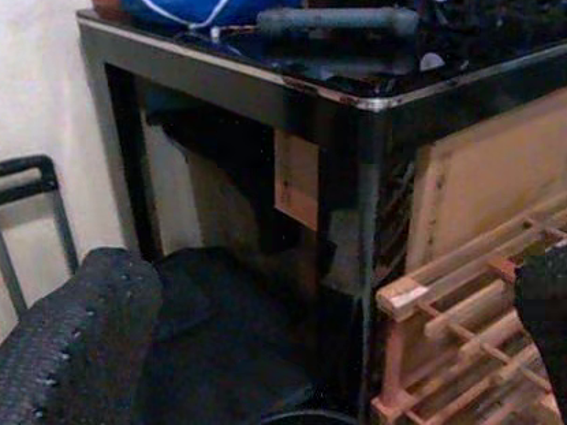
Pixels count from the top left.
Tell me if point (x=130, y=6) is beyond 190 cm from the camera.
no
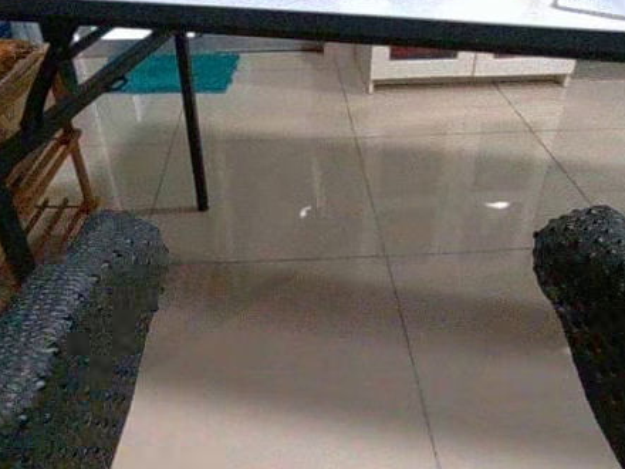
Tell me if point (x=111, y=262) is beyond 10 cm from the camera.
no
